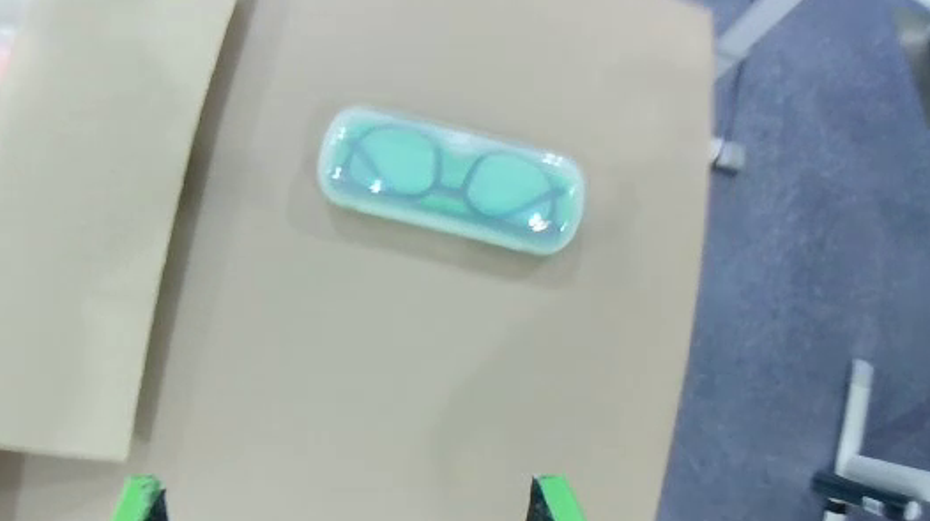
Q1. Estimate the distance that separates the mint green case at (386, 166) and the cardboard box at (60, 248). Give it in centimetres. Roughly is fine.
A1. 20 cm

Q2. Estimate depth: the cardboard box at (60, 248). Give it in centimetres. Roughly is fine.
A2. 34 cm

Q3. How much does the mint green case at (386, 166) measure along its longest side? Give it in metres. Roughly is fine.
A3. 0.16 m

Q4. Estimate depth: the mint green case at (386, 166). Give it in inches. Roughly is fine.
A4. 15 in

